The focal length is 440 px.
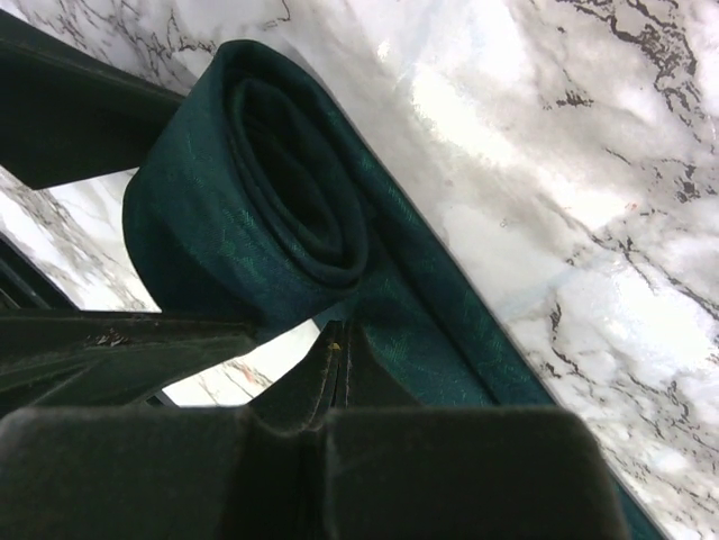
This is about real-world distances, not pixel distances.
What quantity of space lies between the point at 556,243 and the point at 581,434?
4.04 inches

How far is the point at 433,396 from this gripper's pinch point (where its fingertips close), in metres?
0.042

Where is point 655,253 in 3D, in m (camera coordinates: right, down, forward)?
(0.077, -0.005, 0.114)

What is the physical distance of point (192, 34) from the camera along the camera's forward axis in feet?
0.483

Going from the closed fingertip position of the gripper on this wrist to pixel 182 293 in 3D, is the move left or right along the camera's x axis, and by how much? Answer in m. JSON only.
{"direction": "left", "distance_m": 0.046}

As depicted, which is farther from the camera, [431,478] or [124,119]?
[124,119]

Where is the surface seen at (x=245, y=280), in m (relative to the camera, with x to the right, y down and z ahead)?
(-0.030, 0.002, 0.115)

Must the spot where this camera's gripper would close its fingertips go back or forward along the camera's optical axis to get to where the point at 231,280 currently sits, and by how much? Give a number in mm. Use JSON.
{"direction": "back", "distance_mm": 33}

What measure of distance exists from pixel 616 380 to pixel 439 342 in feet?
0.183

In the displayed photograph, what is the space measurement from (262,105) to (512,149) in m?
0.072

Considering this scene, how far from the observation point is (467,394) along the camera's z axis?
0.156 metres

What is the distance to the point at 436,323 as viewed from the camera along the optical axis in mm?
149

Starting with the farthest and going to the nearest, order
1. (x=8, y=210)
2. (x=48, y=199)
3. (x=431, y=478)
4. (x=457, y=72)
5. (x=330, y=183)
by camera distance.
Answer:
(x=8, y=210), (x=48, y=199), (x=330, y=183), (x=457, y=72), (x=431, y=478)

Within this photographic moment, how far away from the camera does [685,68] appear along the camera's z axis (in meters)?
0.094

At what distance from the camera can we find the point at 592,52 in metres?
0.100

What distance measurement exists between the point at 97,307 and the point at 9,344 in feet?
0.731

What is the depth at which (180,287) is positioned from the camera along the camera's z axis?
126 mm

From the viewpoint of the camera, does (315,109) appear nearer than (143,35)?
Yes

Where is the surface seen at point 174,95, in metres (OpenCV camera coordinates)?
(-0.061, -0.058, 0.143)

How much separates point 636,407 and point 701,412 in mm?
17

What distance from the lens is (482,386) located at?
0.153 m

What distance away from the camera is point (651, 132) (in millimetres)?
102

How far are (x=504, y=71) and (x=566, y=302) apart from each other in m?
0.068

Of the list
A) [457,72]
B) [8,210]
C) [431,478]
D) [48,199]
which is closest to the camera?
[431,478]

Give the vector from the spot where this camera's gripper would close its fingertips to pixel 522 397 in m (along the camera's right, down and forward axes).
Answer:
(0.061, 0.023, 0.001)

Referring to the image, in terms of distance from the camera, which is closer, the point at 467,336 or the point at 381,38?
the point at 381,38

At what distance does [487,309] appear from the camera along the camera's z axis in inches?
5.75
